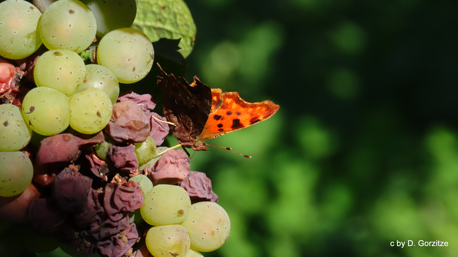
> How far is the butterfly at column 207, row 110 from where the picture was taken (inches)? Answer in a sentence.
Seen from the camera, the butterfly at column 207, row 110 lies at a depth of 4.8 in.
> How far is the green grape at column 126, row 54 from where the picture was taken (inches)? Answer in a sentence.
Seen from the camera, the green grape at column 126, row 54 lies at a depth of 3.8 in.
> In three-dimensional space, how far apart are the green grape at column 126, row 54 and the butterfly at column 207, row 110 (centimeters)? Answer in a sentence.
The segment joining the green grape at column 126, row 54 and the butterfly at column 207, row 110 has a length of 3.3 cm.
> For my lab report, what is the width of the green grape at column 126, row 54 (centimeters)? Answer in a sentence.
The green grape at column 126, row 54 is roughly 1.3 cm across.
